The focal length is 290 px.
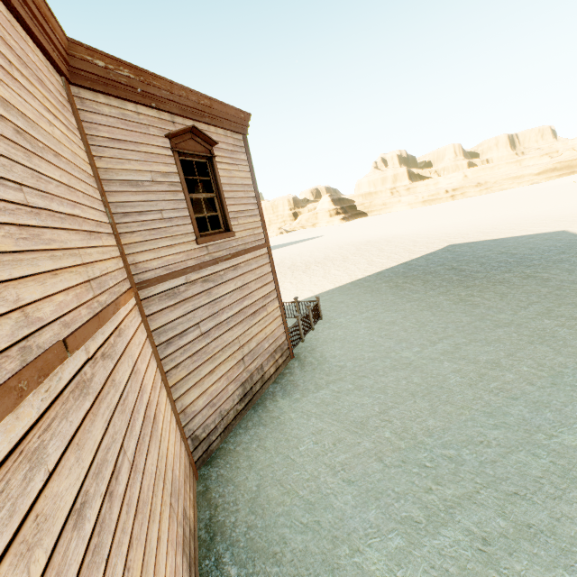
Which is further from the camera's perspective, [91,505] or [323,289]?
[323,289]

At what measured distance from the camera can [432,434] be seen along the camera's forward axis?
5.23 metres

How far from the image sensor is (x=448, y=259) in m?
17.7

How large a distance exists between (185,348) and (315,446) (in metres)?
3.10

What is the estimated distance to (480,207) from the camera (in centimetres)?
4631

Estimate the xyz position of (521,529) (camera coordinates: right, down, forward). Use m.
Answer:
(2.88, 2.98, 3.56)

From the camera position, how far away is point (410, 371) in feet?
23.6

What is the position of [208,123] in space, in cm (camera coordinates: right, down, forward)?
(-176, -364, 636)

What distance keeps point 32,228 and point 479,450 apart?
6.41 metres

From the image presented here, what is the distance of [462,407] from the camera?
18.7 ft

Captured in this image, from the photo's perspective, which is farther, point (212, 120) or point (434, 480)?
point (212, 120)

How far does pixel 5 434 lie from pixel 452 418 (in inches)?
249

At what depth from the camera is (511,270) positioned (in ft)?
43.1

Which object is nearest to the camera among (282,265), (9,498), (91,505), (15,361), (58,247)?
(9,498)

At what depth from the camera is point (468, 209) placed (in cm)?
4772

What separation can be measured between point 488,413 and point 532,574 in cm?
265

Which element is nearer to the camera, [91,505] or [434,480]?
[91,505]

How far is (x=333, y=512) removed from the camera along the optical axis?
166 inches

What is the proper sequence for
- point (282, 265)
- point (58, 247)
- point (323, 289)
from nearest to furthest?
point (58, 247), point (323, 289), point (282, 265)

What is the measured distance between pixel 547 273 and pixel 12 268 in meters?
16.0

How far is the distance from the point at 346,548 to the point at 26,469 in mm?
3982

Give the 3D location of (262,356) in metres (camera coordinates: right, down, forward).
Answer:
(-0.69, 1.82, 7.70)

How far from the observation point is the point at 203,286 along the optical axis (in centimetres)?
596
